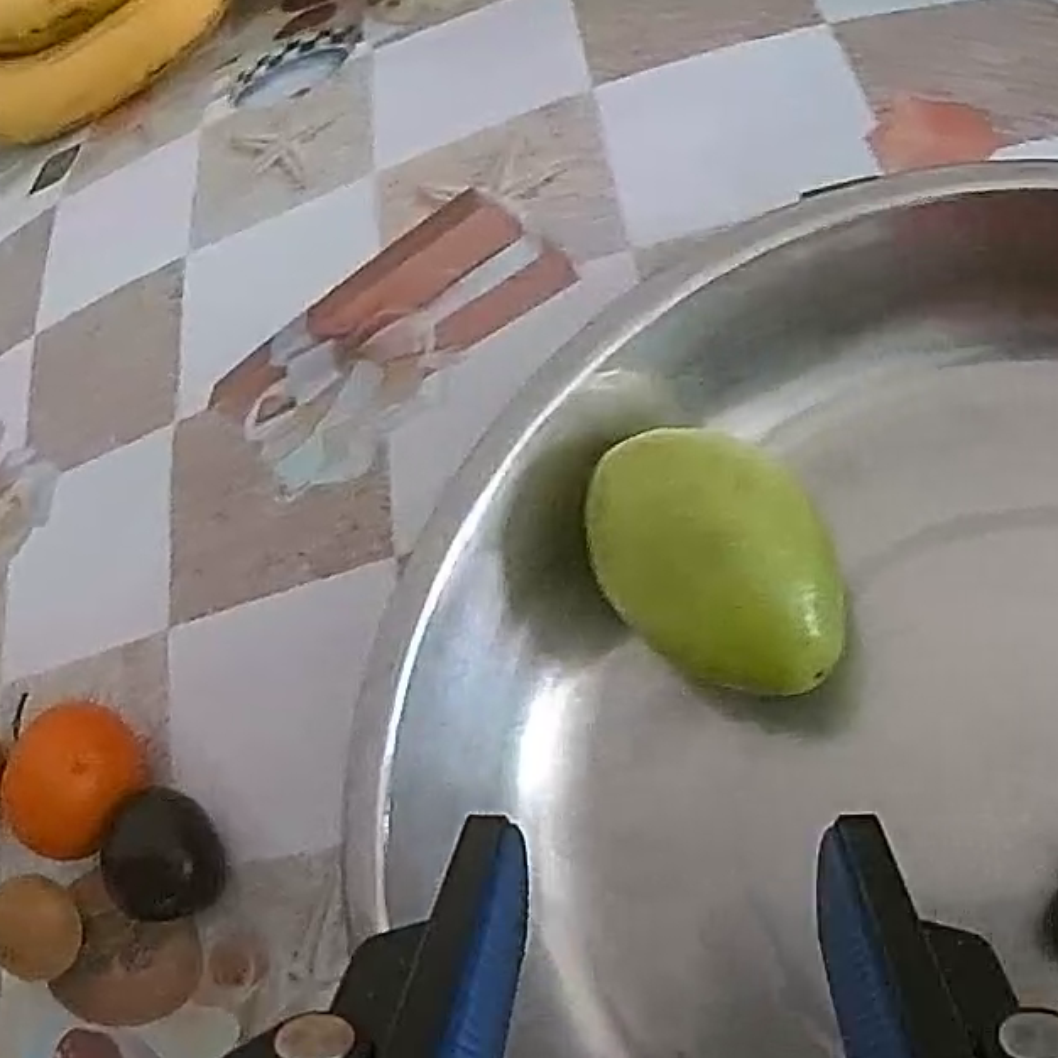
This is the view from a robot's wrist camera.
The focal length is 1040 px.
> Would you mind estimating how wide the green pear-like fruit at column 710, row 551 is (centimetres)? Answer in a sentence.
I'd estimate 4 cm.
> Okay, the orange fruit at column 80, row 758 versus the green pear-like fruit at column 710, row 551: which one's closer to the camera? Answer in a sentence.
The nearer one is the green pear-like fruit.
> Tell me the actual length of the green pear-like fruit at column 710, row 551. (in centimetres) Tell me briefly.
5 cm, roughly.
